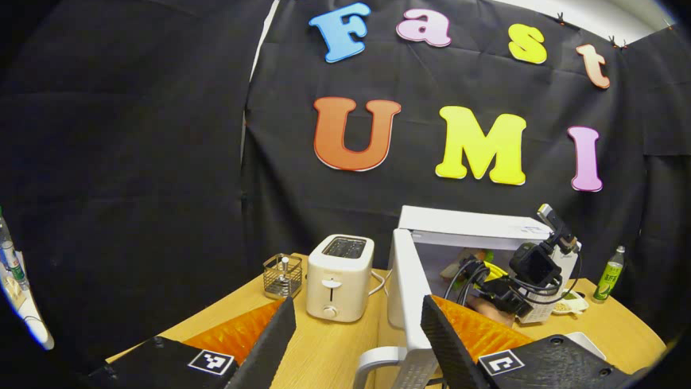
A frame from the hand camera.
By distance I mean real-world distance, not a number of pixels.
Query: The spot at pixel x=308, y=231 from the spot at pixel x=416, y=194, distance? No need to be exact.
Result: 428 mm
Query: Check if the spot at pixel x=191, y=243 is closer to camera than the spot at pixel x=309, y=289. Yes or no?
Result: no
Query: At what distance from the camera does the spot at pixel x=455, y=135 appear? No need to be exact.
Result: 803 mm
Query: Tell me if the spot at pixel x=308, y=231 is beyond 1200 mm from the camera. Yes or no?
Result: no
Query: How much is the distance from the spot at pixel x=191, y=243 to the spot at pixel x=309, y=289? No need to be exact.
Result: 576 mm
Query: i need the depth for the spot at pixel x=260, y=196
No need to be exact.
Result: 984 mm
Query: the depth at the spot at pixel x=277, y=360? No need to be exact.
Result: 101 mm
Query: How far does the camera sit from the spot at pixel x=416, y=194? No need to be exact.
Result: 848 mm
